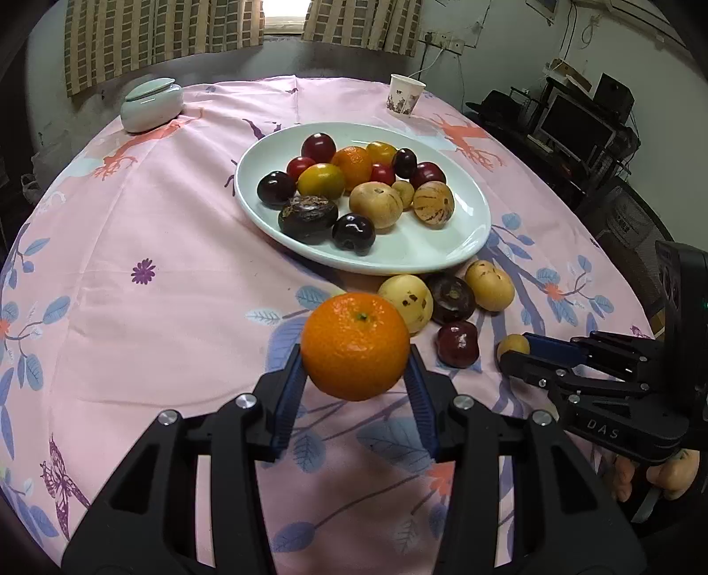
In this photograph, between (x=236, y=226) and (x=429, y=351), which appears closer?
(x=429, y=351)

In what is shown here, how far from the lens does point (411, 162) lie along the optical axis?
0.819 feet

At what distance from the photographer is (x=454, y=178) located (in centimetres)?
29.8

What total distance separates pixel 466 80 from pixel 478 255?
4.491 ft

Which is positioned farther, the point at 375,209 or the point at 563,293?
the point at 563,293

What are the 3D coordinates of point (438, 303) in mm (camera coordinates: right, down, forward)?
(60, 16, 185)

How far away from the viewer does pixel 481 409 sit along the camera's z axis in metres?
0.072

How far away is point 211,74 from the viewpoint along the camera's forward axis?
0.766 m

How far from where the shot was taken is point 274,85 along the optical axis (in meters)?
0.501

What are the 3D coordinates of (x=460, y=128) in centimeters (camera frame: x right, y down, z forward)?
(22.3, -31.7, 47.2)

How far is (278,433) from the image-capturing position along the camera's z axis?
0.234 feet

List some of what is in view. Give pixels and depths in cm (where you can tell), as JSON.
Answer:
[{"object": "plate", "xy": [443, 257]}, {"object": "orange", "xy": [355, 345], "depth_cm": 10.2}]

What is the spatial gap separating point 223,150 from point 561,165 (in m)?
1.179

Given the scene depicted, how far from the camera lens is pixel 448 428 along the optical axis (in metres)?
0.070

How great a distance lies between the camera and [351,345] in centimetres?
10.2

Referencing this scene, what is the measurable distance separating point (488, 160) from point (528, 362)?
0.392 m

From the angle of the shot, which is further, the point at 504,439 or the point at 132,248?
the point at 132,248

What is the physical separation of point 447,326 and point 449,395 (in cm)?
9.6
